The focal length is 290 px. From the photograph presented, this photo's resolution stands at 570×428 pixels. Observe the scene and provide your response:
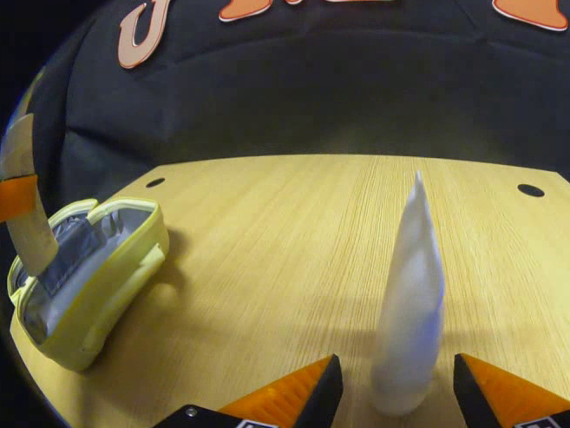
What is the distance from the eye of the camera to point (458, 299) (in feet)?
0.696

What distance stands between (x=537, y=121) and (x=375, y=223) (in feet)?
1.417

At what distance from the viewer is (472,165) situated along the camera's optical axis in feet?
1.539

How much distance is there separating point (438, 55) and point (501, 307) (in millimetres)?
483

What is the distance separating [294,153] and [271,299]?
0.438 metres

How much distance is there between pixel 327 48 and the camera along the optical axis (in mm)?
446

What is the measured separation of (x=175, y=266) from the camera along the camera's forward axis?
36.1 cm

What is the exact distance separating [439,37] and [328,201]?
0.396 meters

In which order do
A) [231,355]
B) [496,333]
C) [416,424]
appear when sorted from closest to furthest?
[416,424], [496,333], [231,355]

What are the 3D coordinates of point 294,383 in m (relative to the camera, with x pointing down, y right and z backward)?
(0.088, -0.003, -0.110)

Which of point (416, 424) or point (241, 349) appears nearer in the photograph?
point (416, 424)

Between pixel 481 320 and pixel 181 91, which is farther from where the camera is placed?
pixel 181 91

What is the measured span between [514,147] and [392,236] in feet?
1.290

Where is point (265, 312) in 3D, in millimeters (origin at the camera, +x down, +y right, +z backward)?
(107, -24, -260)

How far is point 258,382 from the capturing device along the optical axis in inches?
7.50

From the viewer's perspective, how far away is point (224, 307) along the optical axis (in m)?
0.276

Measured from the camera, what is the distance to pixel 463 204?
35.1cm

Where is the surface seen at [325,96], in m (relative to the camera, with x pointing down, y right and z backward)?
(-0.267, 0.062, -0.516)

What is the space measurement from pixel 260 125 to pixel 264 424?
24.44 inches

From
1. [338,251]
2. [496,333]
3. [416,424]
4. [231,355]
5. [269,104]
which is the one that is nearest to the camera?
[416,424]

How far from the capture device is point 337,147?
58.5cm

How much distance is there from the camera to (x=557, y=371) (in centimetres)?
10.5

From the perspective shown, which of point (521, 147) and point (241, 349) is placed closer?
point (241, 349)
